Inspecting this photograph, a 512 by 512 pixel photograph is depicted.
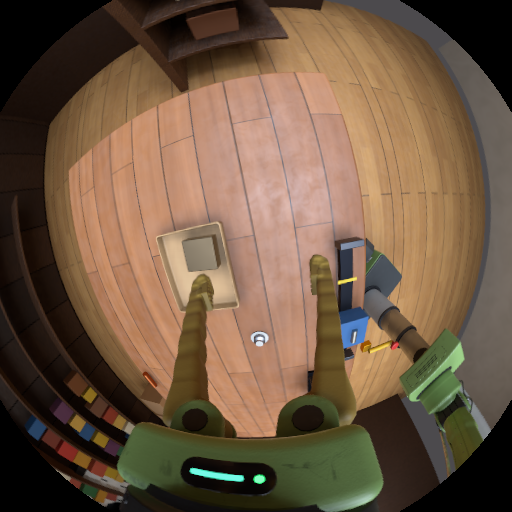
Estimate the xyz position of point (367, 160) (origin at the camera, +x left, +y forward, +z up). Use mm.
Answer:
(-828, 996, 709)

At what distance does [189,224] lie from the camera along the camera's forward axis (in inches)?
14.88

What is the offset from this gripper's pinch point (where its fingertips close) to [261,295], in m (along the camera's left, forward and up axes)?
(-0.009, 0.247, -0.076)

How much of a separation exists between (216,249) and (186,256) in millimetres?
67

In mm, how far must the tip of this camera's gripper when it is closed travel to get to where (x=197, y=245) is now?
220

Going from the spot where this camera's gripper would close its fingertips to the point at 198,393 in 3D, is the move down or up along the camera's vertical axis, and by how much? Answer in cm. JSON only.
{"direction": "down", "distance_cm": 3.3}

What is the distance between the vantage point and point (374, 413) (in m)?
1.754

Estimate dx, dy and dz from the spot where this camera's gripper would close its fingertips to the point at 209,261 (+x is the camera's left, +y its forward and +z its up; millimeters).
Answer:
(100, 186, 8)

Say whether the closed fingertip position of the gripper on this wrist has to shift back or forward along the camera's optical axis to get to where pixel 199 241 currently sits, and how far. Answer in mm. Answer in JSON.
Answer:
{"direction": "forward", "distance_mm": 175}

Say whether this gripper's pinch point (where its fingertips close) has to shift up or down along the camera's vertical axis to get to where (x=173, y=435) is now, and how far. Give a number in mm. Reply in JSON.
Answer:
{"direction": "down", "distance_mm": 22}

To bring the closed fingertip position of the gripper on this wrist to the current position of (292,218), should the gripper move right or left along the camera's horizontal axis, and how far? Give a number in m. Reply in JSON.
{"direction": "right", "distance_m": 0.074}

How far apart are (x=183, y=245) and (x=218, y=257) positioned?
0.080 meters

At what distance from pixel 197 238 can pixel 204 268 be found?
65 mm

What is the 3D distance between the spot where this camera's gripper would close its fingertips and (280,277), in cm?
24.1

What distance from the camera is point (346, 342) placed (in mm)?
369

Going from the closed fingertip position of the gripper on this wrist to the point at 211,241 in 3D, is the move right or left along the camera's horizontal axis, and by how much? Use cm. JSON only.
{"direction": "left", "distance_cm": 9.3}

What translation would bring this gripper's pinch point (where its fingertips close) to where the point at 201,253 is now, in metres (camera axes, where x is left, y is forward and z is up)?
(0.117, 0.182, 0.025)

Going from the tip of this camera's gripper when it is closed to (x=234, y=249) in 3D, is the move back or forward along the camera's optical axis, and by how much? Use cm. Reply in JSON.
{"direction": "forward", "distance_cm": 21.8}

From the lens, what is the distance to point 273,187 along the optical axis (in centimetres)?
35.1

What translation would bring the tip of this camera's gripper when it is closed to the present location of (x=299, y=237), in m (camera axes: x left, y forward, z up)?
(-0.091, 0.206, 0.060)
